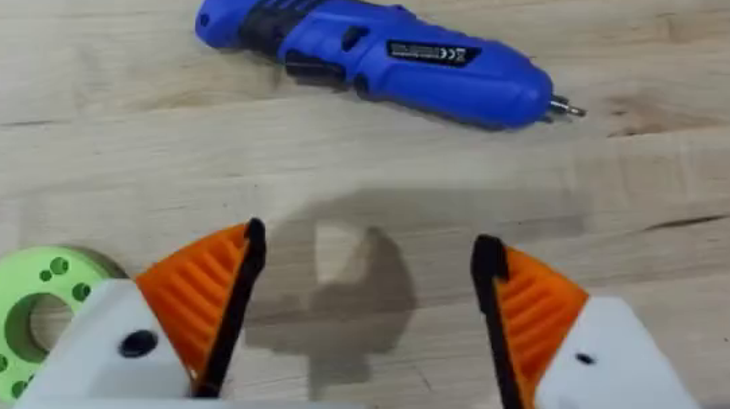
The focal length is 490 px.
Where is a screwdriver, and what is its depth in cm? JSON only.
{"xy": [372, 50], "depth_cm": 26.8}
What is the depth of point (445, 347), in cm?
29.4
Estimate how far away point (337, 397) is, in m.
0.291
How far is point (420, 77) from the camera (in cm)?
26.9
